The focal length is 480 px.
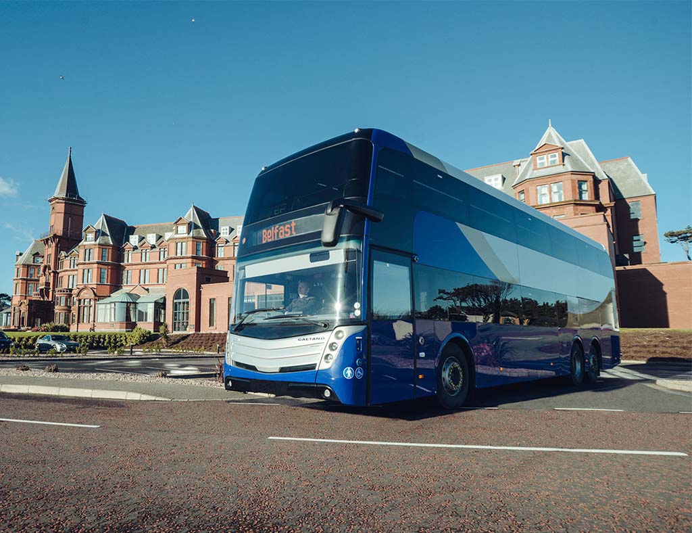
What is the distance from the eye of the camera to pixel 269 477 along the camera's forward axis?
420cm

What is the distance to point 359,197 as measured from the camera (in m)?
7.14

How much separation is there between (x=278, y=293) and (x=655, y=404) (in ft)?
24.4

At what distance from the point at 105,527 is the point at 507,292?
8.57 m

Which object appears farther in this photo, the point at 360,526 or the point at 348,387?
the point at 348,387

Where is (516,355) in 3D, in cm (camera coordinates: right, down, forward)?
(362, 189, 1027)

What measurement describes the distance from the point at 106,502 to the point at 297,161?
6084 mm

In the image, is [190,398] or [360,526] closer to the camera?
[360,526]

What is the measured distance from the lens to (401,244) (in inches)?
299

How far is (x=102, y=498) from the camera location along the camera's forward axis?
3637 mm

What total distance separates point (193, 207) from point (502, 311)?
66097mm

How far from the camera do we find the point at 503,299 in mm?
9859

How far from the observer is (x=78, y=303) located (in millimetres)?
68562

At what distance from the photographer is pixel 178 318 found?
5347 cm

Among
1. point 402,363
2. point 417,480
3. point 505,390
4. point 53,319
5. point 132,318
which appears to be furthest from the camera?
point 53,319

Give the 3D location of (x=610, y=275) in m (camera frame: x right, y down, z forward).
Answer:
(8.90, 0.31, 16.27)

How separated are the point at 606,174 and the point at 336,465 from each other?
54107 mm

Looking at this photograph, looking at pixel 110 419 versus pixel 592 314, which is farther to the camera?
pixel 592 314

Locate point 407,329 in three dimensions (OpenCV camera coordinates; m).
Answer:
(0.95, 0.98, 7.50)

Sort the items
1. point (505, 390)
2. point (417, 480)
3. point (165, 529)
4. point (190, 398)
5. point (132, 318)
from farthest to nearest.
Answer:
point (132, 318), point (505, 390), point (190, 398), point (417, 480), point (165, 529)

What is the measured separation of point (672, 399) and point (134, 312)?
6145cm

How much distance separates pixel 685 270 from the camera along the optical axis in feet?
122

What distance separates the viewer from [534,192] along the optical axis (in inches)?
1780
